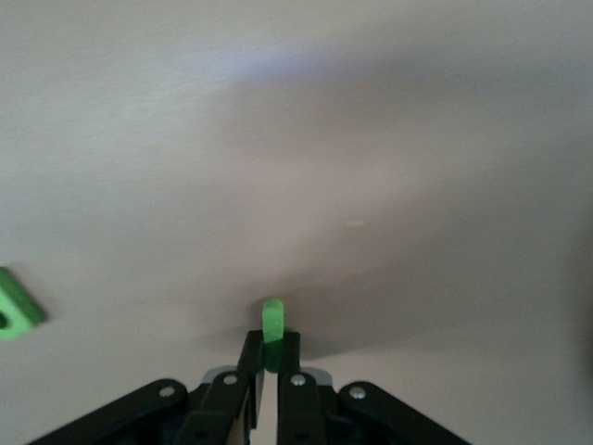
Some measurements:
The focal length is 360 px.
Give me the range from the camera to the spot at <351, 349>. 16.3 cm
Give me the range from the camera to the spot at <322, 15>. 11.8 cm
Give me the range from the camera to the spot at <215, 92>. 12.8 cm
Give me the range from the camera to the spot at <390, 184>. 13.6 cm
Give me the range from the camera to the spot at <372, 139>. 13.1 cm
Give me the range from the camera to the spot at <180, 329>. 16.5 cm
